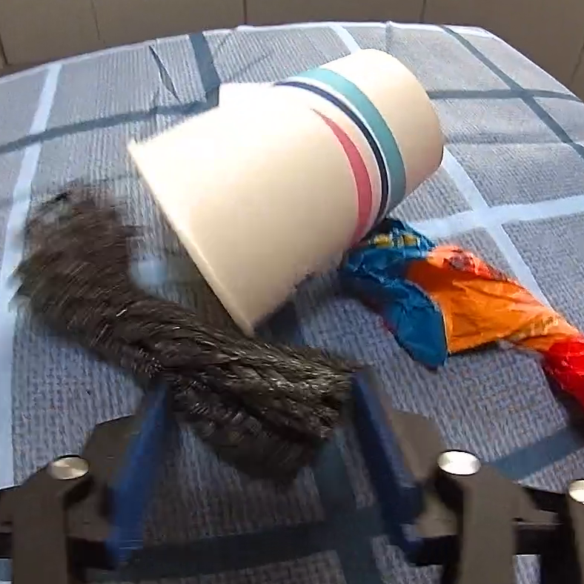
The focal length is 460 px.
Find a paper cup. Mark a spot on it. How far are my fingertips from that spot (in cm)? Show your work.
Where the fingertips would meet: at (254, 386), depth ≈ 13.1 cm
Paper cup: at (267, 185), depth ≈ 11.6 cm
Ahead = object depth − fingertip depth = 11.6 − 13.1 = -1.5 cm
Right of the fingertips ≈ 0.3 cm
Down from the fingertips ≈ -5.5 cm
Total distance = √(ahead² + right² + down²) = √((-1.5)² + 0.3² + (-5.5)²) = 5.7 cm
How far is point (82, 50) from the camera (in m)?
1.165
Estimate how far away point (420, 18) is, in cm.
90.9
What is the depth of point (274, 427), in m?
0.113
